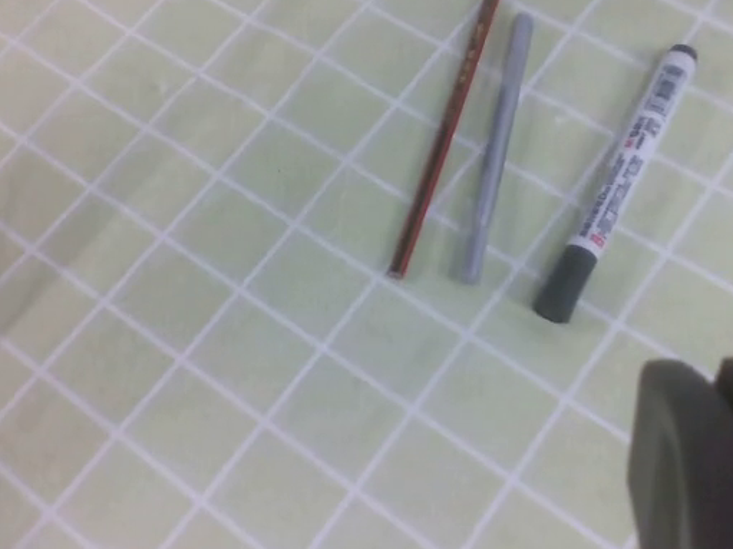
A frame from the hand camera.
### Would you say point 359,7 is behind point 43,382, depth-wise, from the camera's view?
a. Yes
b. No
a

### How far from point 359,7 is point 680,426?
a. 25.9 centimeters
b. 56.0 centimeters
c. 17.6 centimeters
d. 38.1 centimeters
d

### Along the viewing direction, how far away is point 13,394?
a. 58.9 centimeters
b. 37.9 centimeters
b

### How far away does point 403,460 sit from the point where this was shot?
a. 34.7 centimeters
b. 20.3 centimeters
a

### Can you tell how far point 119,416 is from the camera?
a. 69.0 centimeters
b. 36.9 centimeters
c. 10.6 centimeters
d. 19.8 centimeters
b

### Which is the closer of the two, point 474,85 or point 680,426?
a. point 680,426
b. point 474,85
a

### I want to know how far point 403,460 is from point 13,394.
a. 17.2 centimeters
b. 24.4 centimeters
c. 34.6 centimeters
d. 12.1 centimeters
a

